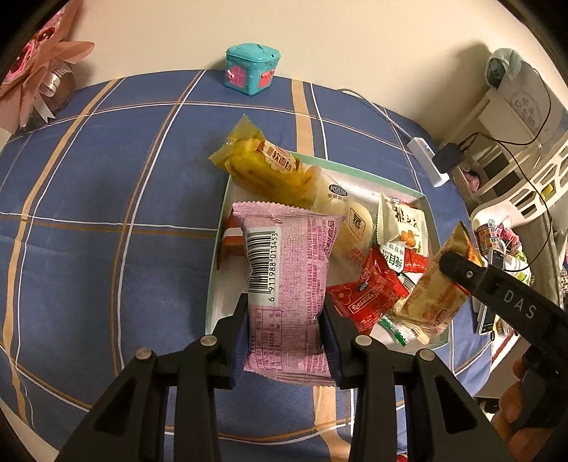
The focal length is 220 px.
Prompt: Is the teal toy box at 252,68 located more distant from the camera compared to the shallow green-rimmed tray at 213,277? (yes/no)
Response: yes

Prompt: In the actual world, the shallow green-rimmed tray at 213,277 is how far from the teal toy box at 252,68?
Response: Straight-line distance, the shallow green-rimmed tray at 213,277 to the teal toy box at 252,68: 0.331 meters.

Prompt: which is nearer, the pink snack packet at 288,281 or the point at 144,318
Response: Of the pink snack packet at 288,281 and the point at 144,318, the shallower in depth is the pink snack packet at 288,281.

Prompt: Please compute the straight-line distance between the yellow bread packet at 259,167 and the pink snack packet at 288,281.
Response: The vector from the yellow bread packet at 259,167 to the pink snack packet at 288,281 has a length of 0.140 meters.

